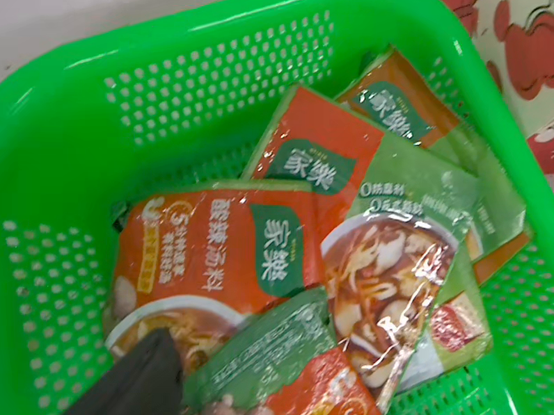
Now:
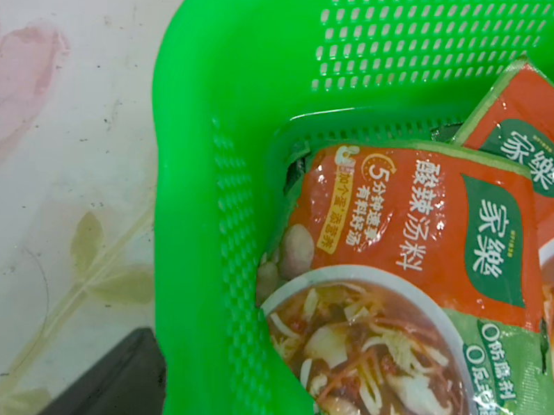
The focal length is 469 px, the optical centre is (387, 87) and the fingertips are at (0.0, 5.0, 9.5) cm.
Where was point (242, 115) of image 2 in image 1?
[56, 197]
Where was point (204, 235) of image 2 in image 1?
[3, 323]
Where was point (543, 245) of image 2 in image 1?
[325, 237]
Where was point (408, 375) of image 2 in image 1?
[222, 368]
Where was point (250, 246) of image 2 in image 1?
[90, 298]
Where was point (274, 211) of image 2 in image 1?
[109, 261]
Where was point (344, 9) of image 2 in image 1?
[125, 87]
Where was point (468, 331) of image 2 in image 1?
[263, 325]
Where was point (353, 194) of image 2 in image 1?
[160, 242]
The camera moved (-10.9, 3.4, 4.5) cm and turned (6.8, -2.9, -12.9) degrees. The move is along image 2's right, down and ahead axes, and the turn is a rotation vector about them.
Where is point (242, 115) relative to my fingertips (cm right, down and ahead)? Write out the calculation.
Match in image 1: (56, 197)
Lens distortion: small
Without the rotation = (56, 197) rotated by (-6.8, 2.9, 12.9) degrees = (61, 178)
Shift in x = 61 - 242 = -181 px
Pixels from centre = 61 - 387 = -326 px
Depth = (focal length · move right - pixels from centre · move ahead) / shift = (469 · (-10.9) - (-326) · 4.5) / (-181) = (-5112.1 - (-1467)) / (-181) = -3645.1 / (-181) = 20.1 cm
Right of the camera = (x - centre x) · depth / focal length = (242 - 387) · 20.1 / 469 = -6.2 cm
Down from the camera = (y - centre y) · depth / focal length = (115 - 87) · 20.1 / 469 = 1.2 cm
Offset = (right, down, depth) - fingertips = (-6.2, 1.2, 20.1) - (0.0, 5.0, 9.5) = (-6.2, -3.8, 10.6) cm
If I closed now, would that point be between the fingertips? no
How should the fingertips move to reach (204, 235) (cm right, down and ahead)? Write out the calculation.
Match in image 1: (3, 323)
Lens distortion: small
Without the rotation = (3, 323) rotated by (-6.8, 2.9, 12.9) degrees = (-28, 291)
Shift in x = -28 - 204 = -232 px
Pixels from centre = -28 - 387 = -415 px
Depth = (focal length · move right - pixels from centre · move ahead) / shift = (469 · (-10.9) - (-415) · 4.5) / (-232) = (-5112.1 - (-1867.5)) / (-232) = -3244.6 / (-232) = 14.0 cm
Right of the camera ≈ -5.5 cm
Down from the camera ≈ 4.2 cm
Offset = (right, down, depth) - fingertips = (-5.5, 4.2, 14.0) - (0.0, 5.0, 9.5) = (-5.5, -0.8, 4.5) cm
If I closed now, would that point be between the fingertips? no
